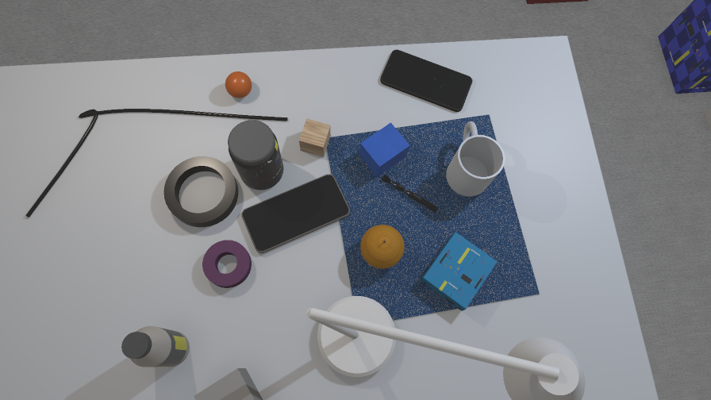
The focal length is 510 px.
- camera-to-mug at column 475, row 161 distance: 833 mm
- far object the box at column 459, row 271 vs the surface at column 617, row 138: The surface at column 617, row 138
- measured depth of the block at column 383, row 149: 787 mm
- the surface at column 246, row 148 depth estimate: 705 mm
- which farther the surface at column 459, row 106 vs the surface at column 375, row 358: The surface at column 459, row 106
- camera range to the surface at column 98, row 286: 753 mm
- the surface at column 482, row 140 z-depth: 771 mm
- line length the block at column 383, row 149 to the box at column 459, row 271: 215 mm
